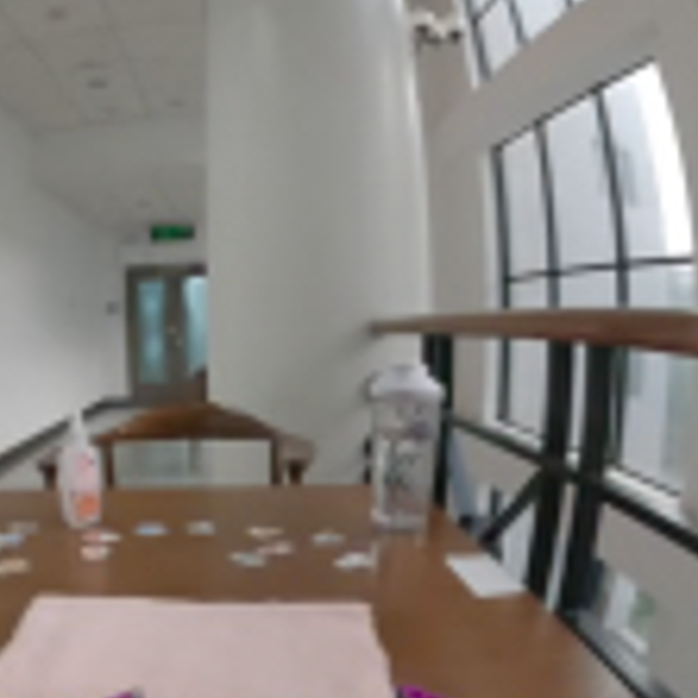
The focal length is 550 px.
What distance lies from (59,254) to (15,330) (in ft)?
5.24

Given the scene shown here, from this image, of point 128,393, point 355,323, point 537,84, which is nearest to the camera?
point 355,323

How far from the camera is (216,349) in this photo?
1959 mm

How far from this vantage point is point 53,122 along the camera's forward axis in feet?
15.06

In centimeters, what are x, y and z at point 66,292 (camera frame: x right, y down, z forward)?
(-320.5, -80.0, 580.9)

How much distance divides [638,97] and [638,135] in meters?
0.35

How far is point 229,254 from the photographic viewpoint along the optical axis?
1930 millimetres

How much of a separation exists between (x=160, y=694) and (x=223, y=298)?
1735 millimetres

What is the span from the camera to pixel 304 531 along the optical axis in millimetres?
653

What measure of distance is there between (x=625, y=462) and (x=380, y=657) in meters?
4.49

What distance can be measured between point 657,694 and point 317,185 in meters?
1.73

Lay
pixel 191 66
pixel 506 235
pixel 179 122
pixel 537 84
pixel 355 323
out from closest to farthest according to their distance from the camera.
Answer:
pixel 355 323, pixel 191 66, pixel 537 84, pixel 179 122, pixel 506 235

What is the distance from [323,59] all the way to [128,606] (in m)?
1.96

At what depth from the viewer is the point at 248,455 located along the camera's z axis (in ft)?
6.43

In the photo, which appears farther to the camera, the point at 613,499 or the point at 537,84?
the point at 537,84

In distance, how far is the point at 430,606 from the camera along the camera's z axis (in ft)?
1.52

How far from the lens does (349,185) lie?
184.8 cm

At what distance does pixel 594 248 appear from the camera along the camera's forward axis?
4802mm

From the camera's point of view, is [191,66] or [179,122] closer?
[191,66]

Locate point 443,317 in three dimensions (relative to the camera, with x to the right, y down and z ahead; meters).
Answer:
(0.203, -0.073, 1.173)

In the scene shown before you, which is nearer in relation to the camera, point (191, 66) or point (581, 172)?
point (191, 66)

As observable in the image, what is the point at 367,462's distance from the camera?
1811 mm

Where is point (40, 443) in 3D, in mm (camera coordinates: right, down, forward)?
(-3003, 818, 4752)
